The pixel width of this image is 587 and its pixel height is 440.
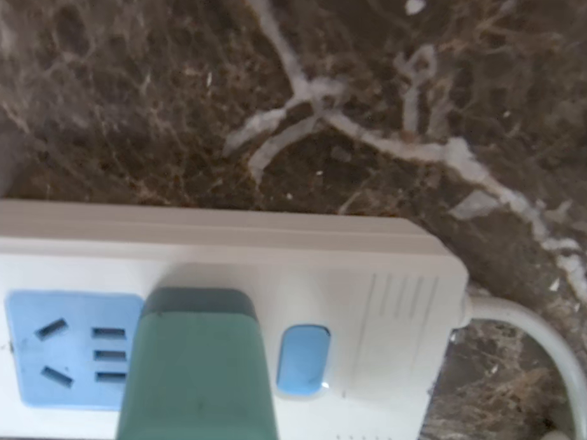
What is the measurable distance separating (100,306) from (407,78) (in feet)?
0.32

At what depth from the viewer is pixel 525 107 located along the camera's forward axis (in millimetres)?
136

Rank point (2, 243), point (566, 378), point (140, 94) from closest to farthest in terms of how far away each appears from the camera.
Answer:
point (2, 243) < point (140, 94) < point (566, 378)

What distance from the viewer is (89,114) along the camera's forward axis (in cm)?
11.1

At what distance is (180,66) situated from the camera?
113 millimetres

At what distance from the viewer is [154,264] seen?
3.74 inches

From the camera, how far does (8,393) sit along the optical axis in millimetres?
96

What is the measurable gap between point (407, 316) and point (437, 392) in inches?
2.66

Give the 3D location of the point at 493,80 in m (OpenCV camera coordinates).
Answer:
(0.050, -0.033, 0.132)

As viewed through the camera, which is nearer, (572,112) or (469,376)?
(572,112)

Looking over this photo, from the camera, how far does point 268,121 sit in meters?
0.12

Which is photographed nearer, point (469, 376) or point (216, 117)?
point (216, 117)

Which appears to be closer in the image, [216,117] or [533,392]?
[216,117]

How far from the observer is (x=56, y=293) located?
92mm

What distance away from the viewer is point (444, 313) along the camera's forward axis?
0.12 m

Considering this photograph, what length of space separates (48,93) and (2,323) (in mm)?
58

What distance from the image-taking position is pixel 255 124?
121 mm

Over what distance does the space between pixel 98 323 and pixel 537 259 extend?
135 millimetres

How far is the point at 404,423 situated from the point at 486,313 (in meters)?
0.04

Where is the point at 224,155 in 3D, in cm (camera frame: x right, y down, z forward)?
(-2.0, -1.7, 12.2)

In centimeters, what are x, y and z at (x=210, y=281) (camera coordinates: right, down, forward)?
(-2.0, 1.4, 9.9)

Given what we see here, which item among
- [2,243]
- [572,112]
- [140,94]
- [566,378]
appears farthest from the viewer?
[566,378]

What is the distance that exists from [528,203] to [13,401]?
0.517 feet
